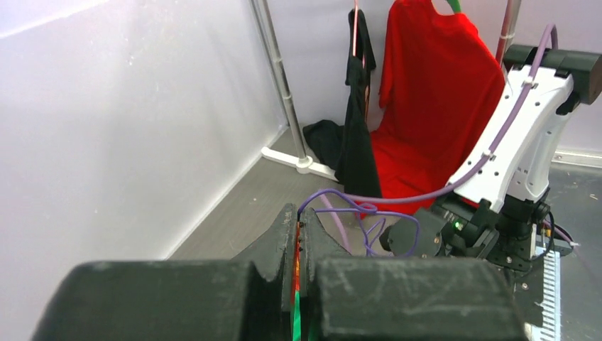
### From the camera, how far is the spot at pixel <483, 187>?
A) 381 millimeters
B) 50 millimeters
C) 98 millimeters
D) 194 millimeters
A

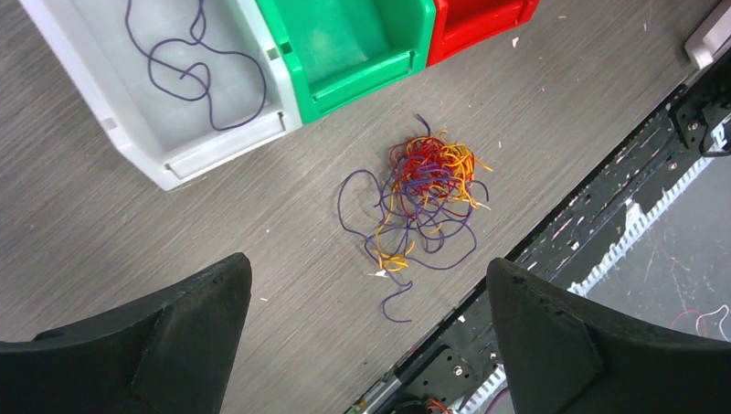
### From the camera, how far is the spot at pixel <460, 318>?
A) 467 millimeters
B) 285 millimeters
A

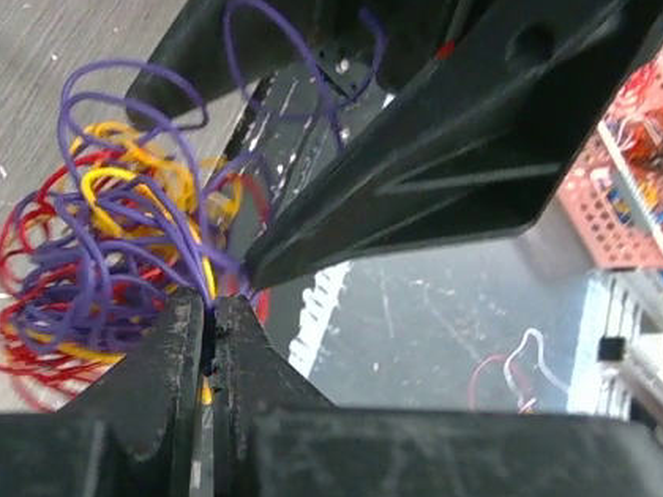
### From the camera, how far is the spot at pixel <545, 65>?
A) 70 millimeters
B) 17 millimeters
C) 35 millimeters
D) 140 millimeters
D

